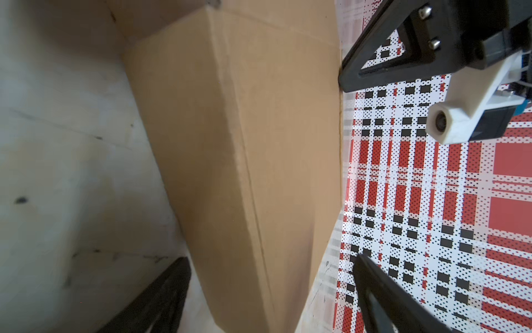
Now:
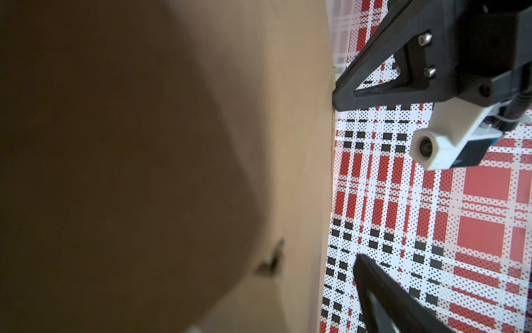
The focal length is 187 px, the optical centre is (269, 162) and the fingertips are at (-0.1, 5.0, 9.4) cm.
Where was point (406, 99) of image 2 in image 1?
[414, 75]
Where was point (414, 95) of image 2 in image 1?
[421, 69]
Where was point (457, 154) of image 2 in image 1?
[474, 126]
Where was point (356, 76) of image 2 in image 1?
[360, 56]
